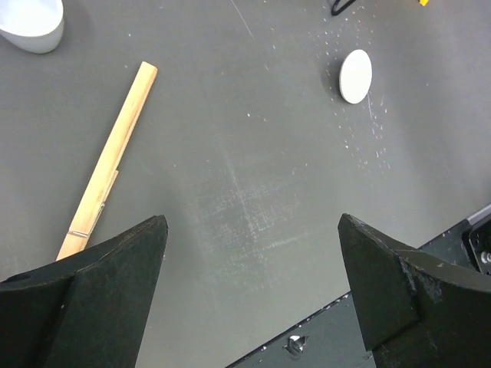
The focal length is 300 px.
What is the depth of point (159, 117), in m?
0.244
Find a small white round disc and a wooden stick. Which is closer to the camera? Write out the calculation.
Small white round disc: at (355, 76), depth ≈ 30.8 cm
Wooden stick: at (104, 174), depth ≈ 20.9 cm
Compare the depths: 20.9 < 30.8
Answer: wooden stick
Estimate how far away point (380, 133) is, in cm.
33.3
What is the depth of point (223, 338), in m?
0.241
